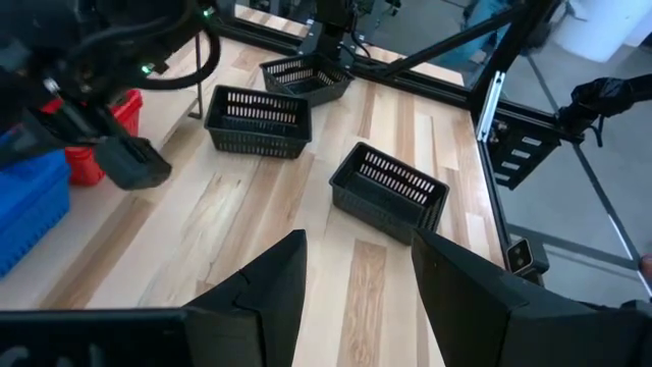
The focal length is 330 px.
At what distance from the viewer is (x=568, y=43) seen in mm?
4106

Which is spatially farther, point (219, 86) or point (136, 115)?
point (219, 86)

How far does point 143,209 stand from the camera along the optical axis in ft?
1.376

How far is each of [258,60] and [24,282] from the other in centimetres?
57.1

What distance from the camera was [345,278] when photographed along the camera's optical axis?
1.388 feet

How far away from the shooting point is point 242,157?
52.1 cm

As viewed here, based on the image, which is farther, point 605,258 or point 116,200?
point 605,258

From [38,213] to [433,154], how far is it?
594 mm

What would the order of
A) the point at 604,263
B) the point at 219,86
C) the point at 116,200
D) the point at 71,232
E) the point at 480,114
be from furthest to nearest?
the point at 604,263
the point at 480,114
the point at 219,86
the point at 116,200
the point at 71,232

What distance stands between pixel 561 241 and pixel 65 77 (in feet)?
8.208

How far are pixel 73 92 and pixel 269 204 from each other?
283 millimetres

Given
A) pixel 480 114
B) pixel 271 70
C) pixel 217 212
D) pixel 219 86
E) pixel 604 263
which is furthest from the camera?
pixel 604 263

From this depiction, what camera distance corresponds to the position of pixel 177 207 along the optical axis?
1.423 feet

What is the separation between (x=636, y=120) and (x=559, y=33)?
4.753 ft

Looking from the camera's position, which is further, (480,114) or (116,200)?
(480,114)

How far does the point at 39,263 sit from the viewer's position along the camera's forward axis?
31.0 centimetres

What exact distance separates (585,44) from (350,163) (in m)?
4.955

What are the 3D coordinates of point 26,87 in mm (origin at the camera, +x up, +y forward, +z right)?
(66, 216, -200)

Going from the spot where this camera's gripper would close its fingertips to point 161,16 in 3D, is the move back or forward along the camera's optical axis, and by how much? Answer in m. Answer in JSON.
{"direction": "forward", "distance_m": 0.103}

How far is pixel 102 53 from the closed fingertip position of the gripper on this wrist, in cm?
21.4

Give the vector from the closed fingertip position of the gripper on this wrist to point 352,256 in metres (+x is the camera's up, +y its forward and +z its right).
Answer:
(-0.075, 0.339, 0.022)

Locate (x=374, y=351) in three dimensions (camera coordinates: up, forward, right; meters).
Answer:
(-0.186, 0.371, 0.051)

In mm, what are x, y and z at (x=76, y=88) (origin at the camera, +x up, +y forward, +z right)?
(65, 217, -168)

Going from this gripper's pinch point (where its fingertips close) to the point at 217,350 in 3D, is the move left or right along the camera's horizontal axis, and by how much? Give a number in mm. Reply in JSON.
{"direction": "left", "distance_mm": 25}

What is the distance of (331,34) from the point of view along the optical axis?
0.726 metres

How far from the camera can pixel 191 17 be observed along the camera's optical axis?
224mm

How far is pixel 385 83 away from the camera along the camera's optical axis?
782mm
